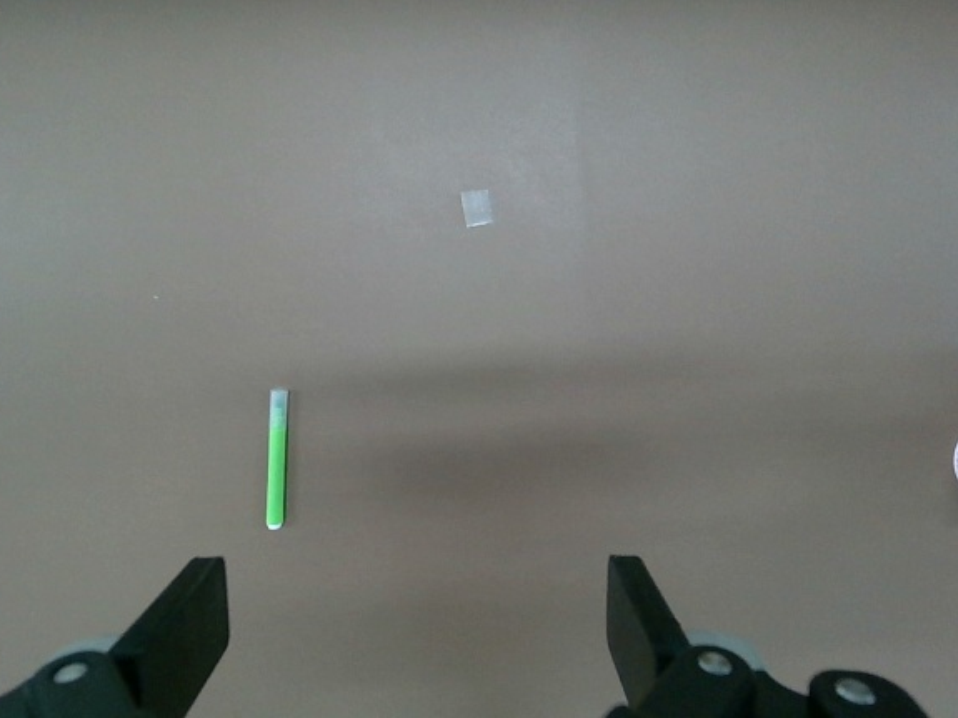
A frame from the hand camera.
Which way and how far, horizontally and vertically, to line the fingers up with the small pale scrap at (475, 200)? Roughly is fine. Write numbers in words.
Right: two centimetres, up: fourteen centimetres.
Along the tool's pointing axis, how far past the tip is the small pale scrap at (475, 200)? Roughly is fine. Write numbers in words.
Forty-one centimetres.
